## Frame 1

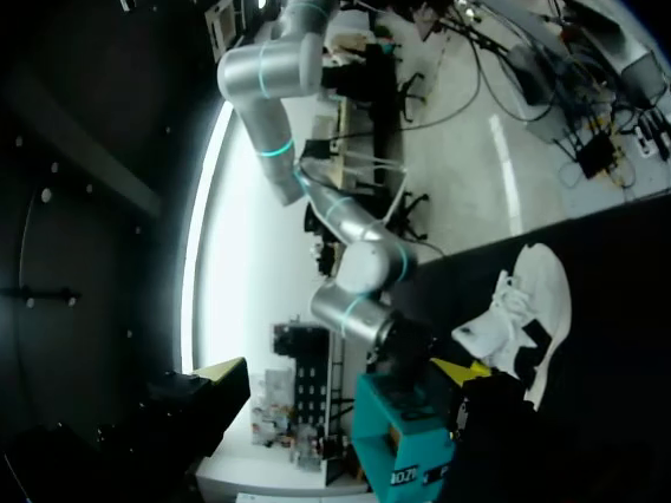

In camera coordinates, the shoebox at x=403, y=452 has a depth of 38 centimetres.
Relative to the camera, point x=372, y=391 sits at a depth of 62 centimetres.
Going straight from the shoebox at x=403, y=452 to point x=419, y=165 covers 250 centimetres.
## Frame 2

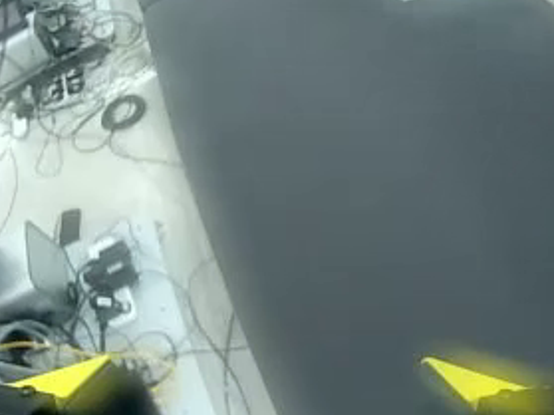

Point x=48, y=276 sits 104 centimetres from the camera.
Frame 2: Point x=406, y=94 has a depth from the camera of 51 centimetres.
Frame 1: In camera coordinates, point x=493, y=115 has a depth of 124 centimetres.
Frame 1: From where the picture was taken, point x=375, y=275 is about 45 centimetres away.
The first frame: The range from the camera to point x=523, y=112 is 68 centimetres.
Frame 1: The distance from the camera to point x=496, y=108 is 119 centimetres.
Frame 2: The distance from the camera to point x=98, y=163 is 152 centimetres.
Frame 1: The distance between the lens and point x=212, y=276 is 303 centimetres.
